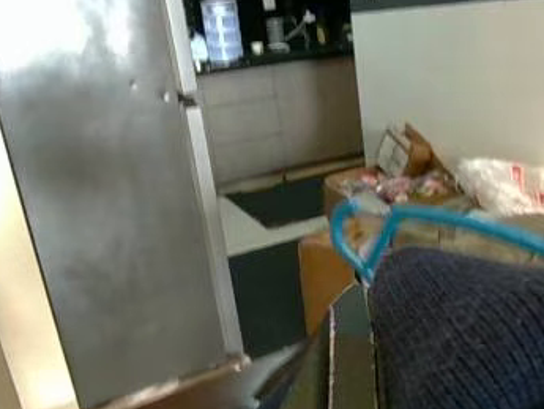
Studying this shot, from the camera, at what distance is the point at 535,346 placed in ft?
0.198

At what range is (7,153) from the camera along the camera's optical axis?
145.6 cm

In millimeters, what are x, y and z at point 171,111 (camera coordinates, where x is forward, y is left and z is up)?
(1584, 241, 225)

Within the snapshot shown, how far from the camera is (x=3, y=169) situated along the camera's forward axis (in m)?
1.450

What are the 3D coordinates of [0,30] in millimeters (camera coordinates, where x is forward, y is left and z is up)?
(1412, 567, 365)

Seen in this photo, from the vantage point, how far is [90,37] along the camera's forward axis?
148.2 cm

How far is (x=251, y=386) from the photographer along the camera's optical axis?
0.650 m

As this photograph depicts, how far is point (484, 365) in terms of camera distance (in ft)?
0.199

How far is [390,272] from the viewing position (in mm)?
94

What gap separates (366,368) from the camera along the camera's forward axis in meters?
0.079

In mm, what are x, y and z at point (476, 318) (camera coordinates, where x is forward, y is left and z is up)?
(65, -22, -12)

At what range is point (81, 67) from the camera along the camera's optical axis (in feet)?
4.878
